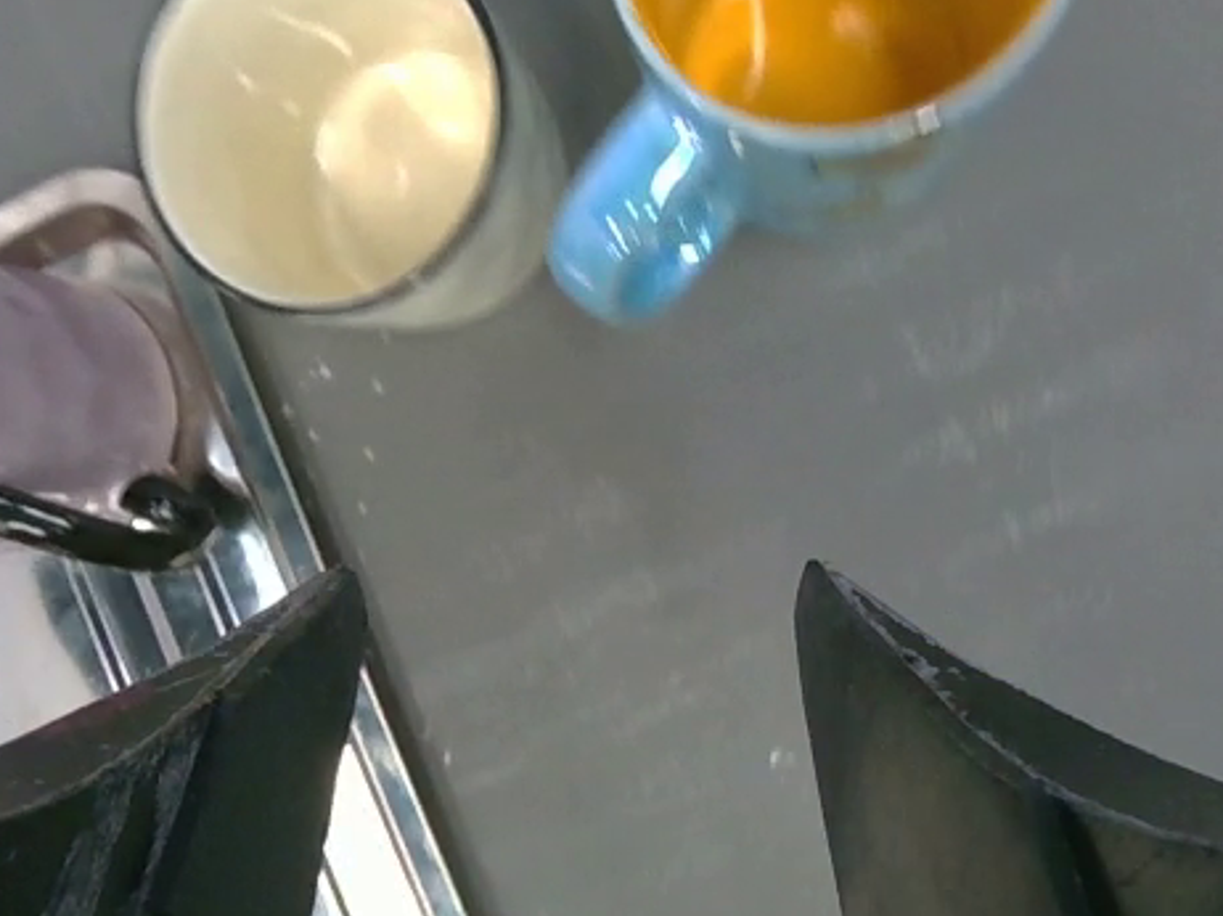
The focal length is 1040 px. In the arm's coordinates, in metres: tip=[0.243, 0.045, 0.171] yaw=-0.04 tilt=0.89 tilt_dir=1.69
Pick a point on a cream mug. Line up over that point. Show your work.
Cream mug: at (329, 112)
Spot straight below the gripper: (693, 521)
Offset right in the image ≈ -0.104 m
Offset up in the image ≈ 0.118 m
Image right, in the arm's axes = (cos(yaw), sin(yaw)) = (cos(-0.04), sin(-0.04)) = (0.999, -0.040)
Image up, in the arm's axes = (-sin(yaw), cos(yaw)) = (0.040, 0.999)
Move = offset right · image right + offset up · image up = -0.104 · (0.999, -0.040) + 0.118 · (0.040, 0.999) = (-0.099, 0.122) m
New position = tip + move = (0.243, 0.045) + (-0.099, 0.122) = (0.144, 0.167) m
Length of the move = √((-0.099)² + 0.122²) = 0.157 m
Lined up to begin with (within 0.02 m)? 0.157 ≥ 0.02, so no
